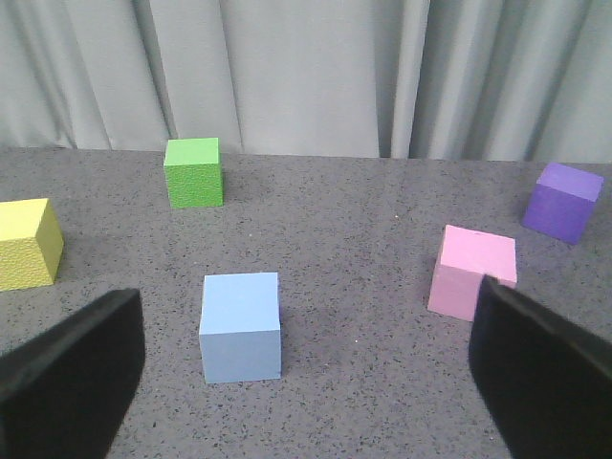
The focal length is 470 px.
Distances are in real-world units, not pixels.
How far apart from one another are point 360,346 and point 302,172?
28.7 cm

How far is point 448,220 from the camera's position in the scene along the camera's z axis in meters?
0.554

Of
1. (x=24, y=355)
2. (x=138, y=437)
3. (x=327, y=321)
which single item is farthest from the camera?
(x=327, y=321)

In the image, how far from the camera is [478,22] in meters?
0.578

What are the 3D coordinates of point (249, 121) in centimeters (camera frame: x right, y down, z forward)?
(-8.1, -12.1, 65.7)

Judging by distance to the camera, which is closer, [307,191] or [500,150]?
[307,191]

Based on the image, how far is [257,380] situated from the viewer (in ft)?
1.236

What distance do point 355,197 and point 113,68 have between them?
1.128ft

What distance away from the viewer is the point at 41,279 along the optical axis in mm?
449

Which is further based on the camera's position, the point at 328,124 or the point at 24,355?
the point at 328,124

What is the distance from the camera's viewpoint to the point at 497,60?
0.632 m

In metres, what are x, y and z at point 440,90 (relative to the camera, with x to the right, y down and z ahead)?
(0.183, -0.161, 0.644)

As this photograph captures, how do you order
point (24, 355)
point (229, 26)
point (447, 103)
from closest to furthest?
point (24, 355) < point (229, 26) < point (447, 103)

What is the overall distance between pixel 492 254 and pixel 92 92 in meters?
0.535

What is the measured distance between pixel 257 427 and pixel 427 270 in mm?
235

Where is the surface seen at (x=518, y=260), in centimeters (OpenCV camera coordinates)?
(22.5, 5.6, 50.1)

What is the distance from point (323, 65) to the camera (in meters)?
0.601

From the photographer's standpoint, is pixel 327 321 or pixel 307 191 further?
pixel 307 191

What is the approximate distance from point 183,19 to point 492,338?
0.551 metres

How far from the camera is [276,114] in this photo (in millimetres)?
648

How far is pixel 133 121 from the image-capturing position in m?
0.638

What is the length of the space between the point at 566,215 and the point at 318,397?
33.8cm

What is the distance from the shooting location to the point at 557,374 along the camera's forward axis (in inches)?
2.90
